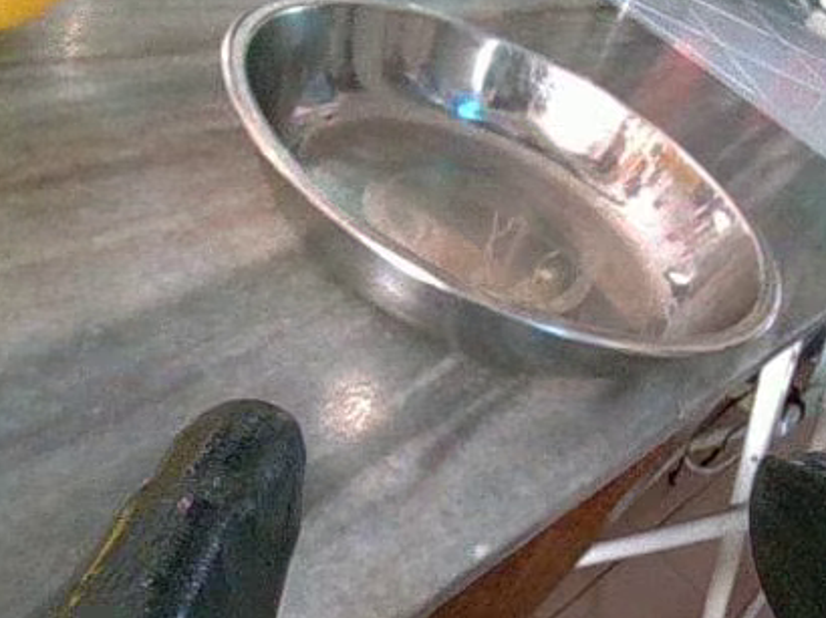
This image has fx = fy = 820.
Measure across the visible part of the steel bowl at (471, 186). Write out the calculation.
Actual span: about 14.2 cm
Edges: (224, 63), (759, 330)
Span in the image = sqrt((759 - 224)^2 + (330 - 63)^2) = 598 px
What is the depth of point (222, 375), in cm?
16.0
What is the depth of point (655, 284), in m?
0.25
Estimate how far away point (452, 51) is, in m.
0.27
